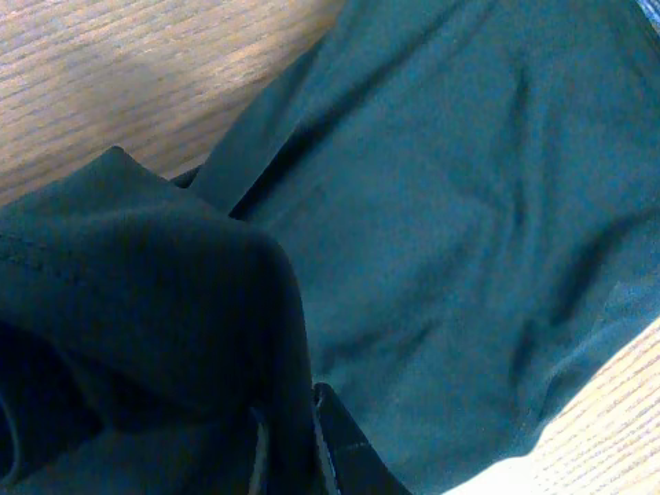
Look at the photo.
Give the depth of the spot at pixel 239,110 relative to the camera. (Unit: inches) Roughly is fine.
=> 8
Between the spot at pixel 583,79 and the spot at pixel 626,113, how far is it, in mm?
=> 27
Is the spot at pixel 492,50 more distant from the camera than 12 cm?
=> yes
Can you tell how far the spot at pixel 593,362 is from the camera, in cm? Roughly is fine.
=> 22
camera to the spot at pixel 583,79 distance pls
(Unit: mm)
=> 235
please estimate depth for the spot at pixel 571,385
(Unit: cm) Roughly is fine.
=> 21
